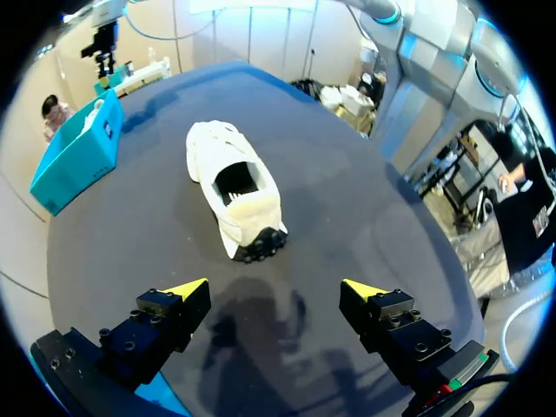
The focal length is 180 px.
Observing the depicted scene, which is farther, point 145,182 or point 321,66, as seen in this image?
point 321,66

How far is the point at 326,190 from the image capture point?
33.7 cm

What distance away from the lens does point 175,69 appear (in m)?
1.401

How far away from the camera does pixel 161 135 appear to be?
387 mm

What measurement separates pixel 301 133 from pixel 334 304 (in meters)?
0.379

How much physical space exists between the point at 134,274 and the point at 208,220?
0.162 meters

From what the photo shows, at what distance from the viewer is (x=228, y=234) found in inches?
8.82

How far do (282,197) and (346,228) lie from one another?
123 millimetres

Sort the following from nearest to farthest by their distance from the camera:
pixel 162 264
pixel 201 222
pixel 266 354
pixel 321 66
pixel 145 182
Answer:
pixel 266 354, pixel 162 264, pixel 201 222, pixel 145 182, pixel 321 66

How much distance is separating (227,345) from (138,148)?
482mm

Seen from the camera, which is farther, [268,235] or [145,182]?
[145,182]

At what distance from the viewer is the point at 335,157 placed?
1.273ft

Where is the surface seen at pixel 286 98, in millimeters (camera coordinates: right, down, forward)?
(32, -373, 516)

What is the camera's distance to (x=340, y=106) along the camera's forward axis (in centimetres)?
210.1

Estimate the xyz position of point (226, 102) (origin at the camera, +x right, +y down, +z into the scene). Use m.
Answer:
(-0.154, -0.338, 0.478)

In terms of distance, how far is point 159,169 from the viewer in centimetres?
32.8

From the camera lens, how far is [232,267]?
0.252 meters

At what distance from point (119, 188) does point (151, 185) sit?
0.320ft

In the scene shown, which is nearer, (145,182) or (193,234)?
(193,234)

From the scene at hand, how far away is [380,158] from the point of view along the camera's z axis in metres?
0.413

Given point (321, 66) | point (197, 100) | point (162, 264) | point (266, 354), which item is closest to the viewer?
point (266, 354)

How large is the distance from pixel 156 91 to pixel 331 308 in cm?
96.3

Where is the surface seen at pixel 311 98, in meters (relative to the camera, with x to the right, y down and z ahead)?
(0.121, -0.394, 0.538)
